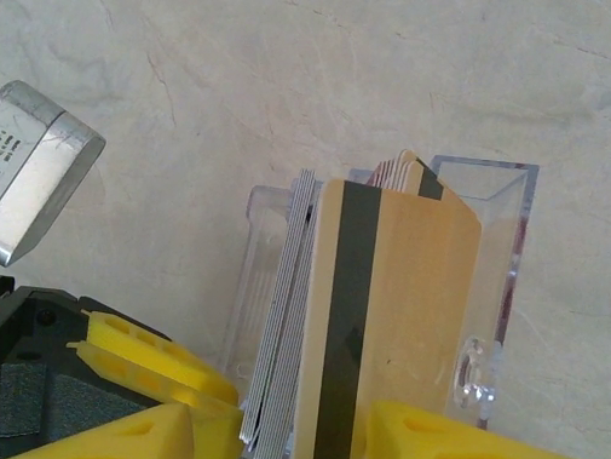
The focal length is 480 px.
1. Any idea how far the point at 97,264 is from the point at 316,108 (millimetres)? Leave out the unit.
143
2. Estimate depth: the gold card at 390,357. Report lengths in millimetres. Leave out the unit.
104
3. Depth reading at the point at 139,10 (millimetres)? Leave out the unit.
276
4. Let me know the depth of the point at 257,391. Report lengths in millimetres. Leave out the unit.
142
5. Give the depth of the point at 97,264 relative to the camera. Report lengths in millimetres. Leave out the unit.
251
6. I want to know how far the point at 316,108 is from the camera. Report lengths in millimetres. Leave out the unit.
237
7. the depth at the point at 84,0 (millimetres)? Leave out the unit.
289
